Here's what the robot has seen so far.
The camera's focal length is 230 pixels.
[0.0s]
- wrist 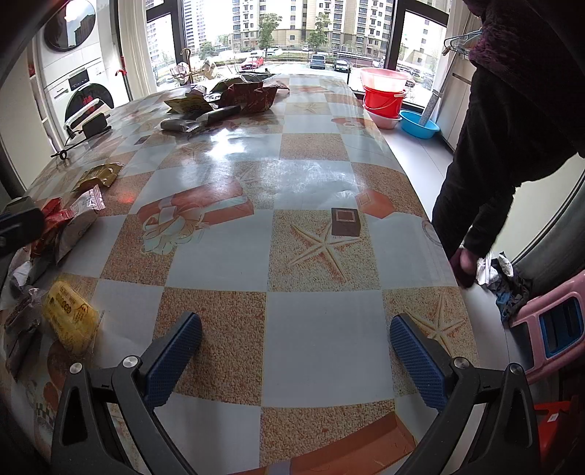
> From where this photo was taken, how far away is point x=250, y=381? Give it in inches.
3.7 inches.
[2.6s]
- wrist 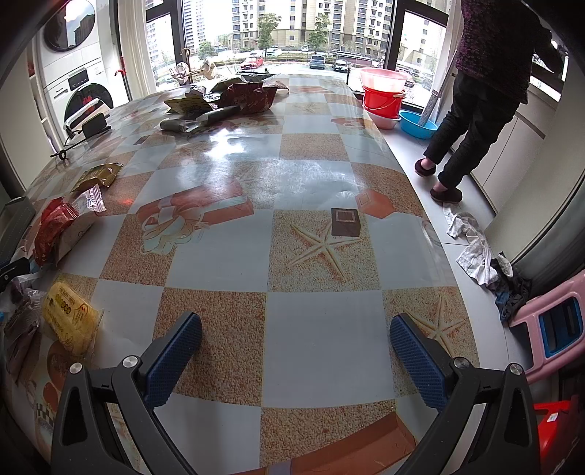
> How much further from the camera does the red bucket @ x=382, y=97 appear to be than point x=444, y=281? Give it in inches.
43.8 inches.
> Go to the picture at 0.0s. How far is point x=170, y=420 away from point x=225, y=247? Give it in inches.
4.3 inches.
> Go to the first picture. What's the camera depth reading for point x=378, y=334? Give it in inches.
4.2 inches.
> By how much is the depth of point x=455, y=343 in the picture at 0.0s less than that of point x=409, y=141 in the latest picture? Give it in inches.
49.6 inches.
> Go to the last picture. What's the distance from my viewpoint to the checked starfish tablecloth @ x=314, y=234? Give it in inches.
5.8 inches.
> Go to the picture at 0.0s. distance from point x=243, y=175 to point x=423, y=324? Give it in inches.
6.9 inches.
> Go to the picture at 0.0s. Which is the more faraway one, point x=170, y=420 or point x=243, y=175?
Point x=243, y=175.
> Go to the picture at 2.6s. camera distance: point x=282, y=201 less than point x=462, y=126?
Yes.
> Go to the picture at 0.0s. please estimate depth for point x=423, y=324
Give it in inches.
4.3 inches.
